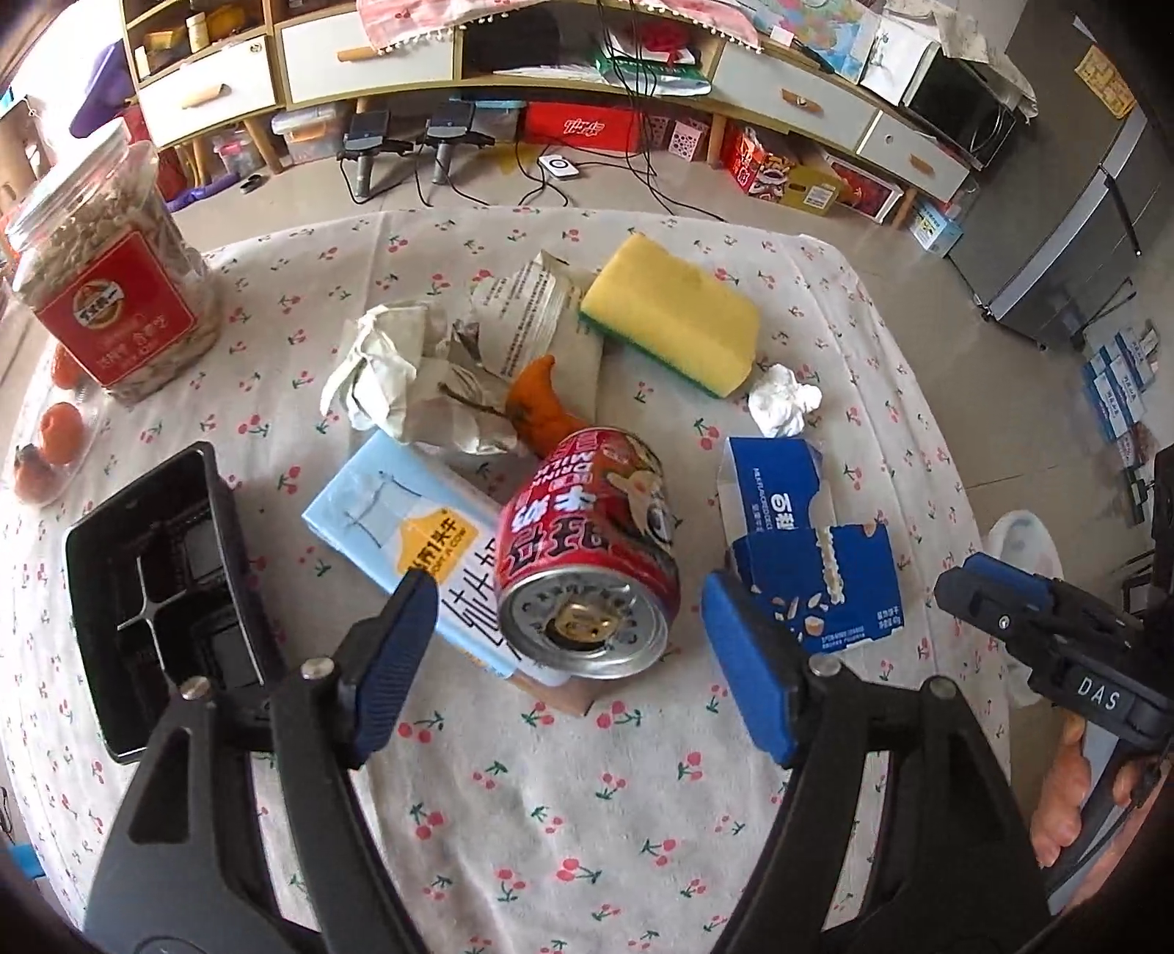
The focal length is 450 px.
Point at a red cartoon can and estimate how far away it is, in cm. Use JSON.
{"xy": [588, 584], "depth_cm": 10.5}
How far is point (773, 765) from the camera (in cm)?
15.2
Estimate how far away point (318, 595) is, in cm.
15.5
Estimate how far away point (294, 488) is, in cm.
17.0
